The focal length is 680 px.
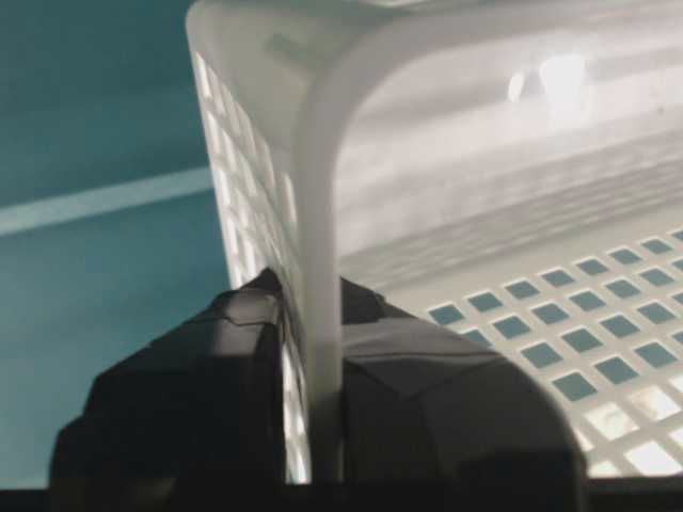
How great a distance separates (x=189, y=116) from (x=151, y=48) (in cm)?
3.8

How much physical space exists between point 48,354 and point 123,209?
0.09 metres

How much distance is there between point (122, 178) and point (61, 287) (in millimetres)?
66

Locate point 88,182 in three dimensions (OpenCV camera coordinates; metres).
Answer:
(-0.118, -0.034, 0.332)

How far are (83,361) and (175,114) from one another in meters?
0.15

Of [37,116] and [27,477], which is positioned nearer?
[37,116]

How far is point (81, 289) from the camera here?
35.6cm

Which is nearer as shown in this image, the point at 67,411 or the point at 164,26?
the point at 164,26

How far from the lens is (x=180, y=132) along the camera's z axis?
34.1 centimetres

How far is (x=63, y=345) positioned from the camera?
36.5cm

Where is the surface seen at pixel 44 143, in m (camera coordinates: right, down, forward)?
(-0.133, -0.050, 0.316)

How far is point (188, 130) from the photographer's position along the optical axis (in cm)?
34.2

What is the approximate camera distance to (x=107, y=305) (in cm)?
36.5

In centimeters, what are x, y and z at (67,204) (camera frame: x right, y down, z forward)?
(-12.8, -2.3, 33.3)

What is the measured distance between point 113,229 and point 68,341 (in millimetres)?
69

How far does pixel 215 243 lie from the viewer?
37.7 cm

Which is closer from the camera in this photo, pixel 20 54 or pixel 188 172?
pixel 20 54

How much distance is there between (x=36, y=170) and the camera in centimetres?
31.9

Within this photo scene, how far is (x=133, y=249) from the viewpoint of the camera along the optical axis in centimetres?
35.8

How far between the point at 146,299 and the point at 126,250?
33 mm

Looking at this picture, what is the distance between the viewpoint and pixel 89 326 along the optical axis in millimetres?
367
